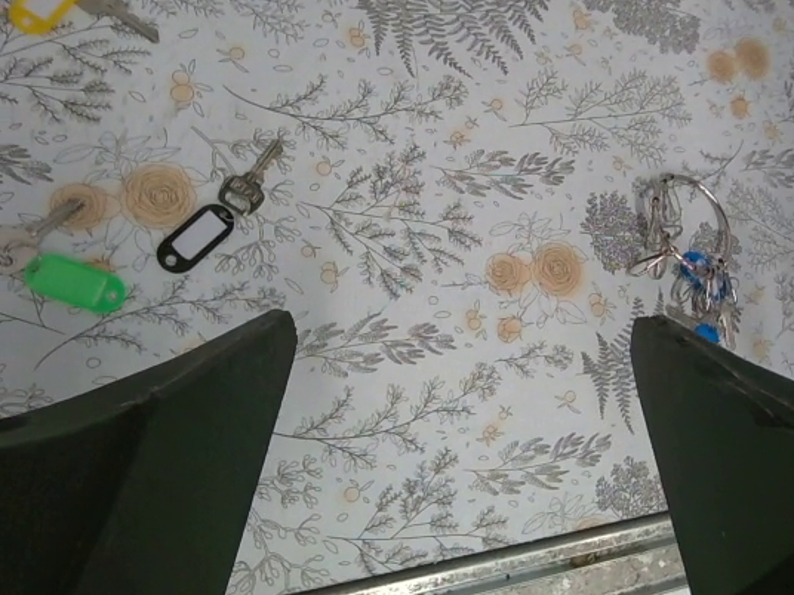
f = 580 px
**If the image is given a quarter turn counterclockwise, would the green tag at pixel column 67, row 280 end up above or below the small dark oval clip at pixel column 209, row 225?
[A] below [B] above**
A

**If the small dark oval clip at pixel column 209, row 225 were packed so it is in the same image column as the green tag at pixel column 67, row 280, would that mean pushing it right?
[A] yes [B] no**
B

